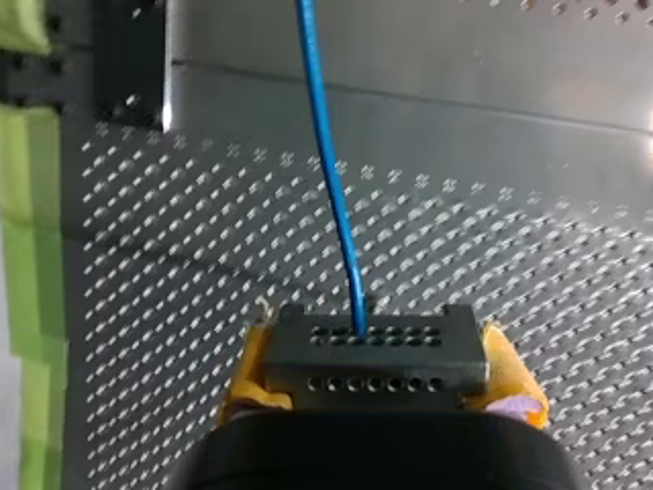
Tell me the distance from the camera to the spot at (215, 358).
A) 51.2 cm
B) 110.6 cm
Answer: A
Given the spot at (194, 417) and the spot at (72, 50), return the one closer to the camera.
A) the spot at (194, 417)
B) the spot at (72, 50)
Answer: B
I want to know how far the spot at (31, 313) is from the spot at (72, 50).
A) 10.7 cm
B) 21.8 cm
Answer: B
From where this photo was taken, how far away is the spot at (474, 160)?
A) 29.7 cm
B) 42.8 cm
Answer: B
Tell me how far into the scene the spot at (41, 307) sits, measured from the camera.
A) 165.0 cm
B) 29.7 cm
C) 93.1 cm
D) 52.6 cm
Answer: D
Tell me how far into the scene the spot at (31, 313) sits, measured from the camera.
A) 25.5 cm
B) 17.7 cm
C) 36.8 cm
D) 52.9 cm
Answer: D
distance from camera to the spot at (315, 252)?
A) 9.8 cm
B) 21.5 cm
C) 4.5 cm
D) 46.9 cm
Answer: D
